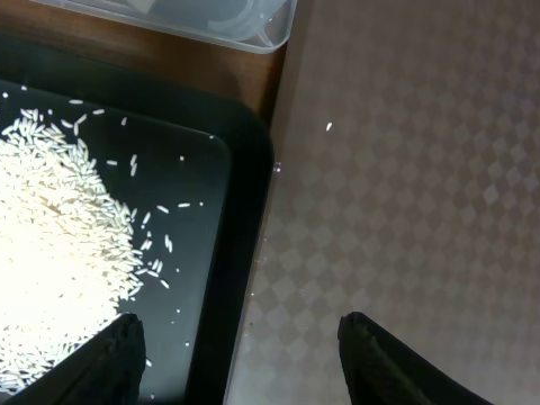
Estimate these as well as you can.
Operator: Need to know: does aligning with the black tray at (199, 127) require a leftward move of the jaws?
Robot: yep
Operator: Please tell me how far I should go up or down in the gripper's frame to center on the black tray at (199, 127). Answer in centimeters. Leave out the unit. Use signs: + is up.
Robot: 2.1
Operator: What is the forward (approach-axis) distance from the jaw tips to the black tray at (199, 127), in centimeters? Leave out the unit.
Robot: 12.6
